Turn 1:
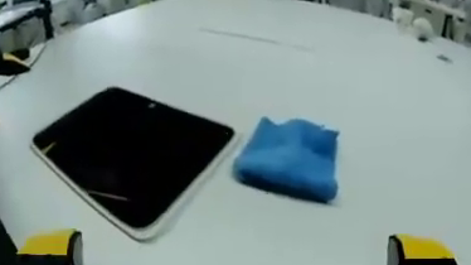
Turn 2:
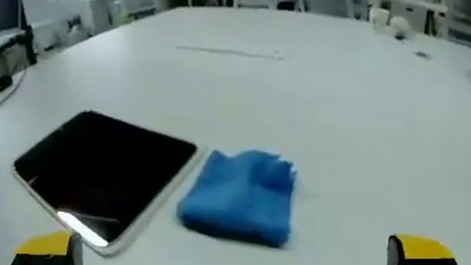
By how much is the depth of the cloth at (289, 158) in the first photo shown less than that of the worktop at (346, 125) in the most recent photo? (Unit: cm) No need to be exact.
9
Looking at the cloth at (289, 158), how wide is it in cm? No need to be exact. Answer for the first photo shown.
9
